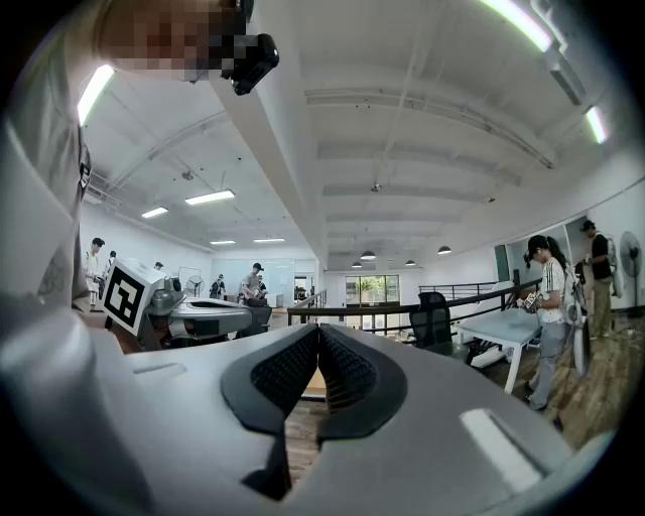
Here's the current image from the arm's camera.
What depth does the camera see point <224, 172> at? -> 2.985 metres.
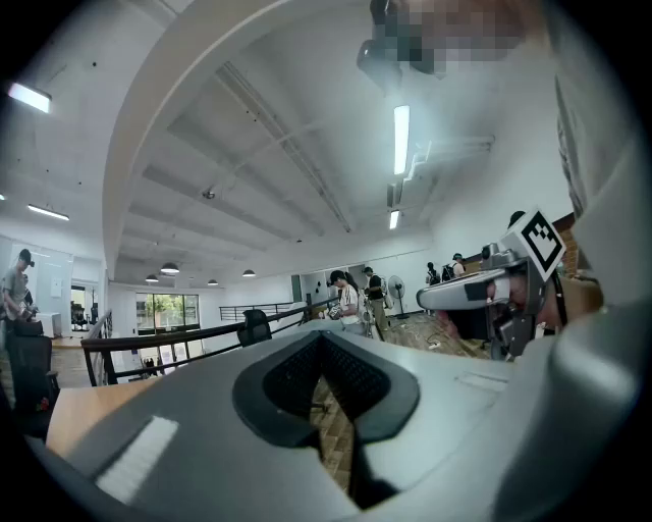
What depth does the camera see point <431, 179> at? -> 3.020 metres.
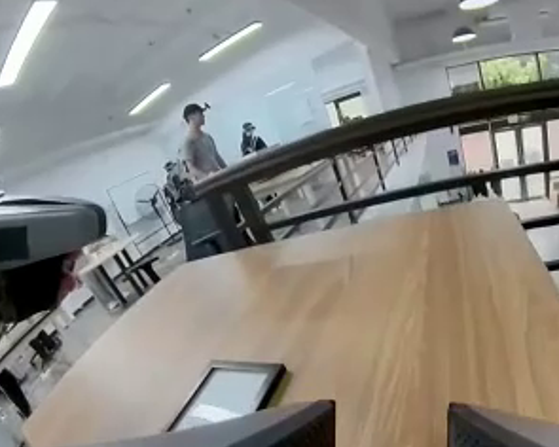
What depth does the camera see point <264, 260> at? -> 0.865 metres.
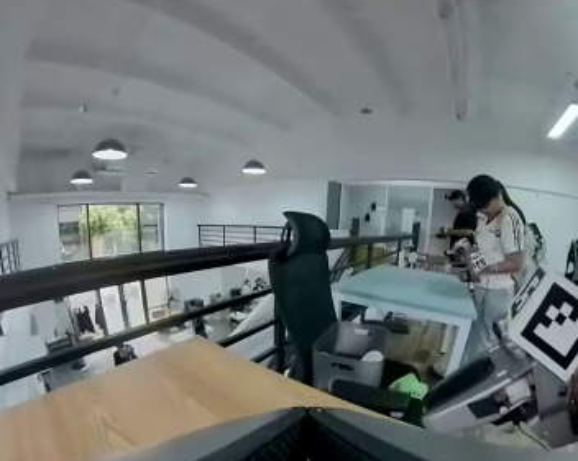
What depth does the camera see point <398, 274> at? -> 1.816 metres.
